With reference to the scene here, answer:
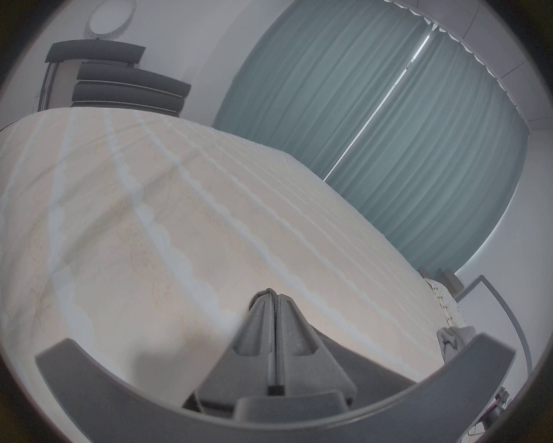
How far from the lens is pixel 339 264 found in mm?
221

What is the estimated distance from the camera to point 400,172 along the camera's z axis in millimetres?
998

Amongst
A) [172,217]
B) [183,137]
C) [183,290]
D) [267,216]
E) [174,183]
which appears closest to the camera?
[183,290]

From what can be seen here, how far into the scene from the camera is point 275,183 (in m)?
0.334

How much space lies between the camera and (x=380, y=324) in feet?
0.529

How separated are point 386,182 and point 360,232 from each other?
0.948m

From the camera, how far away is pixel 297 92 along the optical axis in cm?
118.0

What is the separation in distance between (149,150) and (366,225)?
85.5 centimetres

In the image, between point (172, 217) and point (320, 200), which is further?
point (320, 200)

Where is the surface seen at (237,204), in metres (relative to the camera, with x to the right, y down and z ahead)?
(-0.050, -0.022, 0.190)

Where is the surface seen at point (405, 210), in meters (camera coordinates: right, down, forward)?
(1.143, -0.092, 1.049)

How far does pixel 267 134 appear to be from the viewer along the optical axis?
4.753 ft

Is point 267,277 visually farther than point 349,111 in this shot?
No

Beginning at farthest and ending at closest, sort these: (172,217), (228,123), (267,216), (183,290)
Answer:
1. (228,123)
2. (267,216)
3. (172,217)
4. (183,290)

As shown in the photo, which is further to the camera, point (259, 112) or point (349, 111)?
point (259, 112)

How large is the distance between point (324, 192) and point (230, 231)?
591 millimetres

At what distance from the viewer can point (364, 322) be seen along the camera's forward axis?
0.148 metres

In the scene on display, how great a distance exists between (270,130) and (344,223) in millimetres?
1410

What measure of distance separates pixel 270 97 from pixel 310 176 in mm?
1243

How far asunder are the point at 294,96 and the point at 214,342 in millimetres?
1749

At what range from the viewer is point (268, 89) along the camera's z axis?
4.233ft

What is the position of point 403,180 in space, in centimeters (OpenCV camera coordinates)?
(108.2, -35.0, 100.1)

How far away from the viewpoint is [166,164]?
0.164m
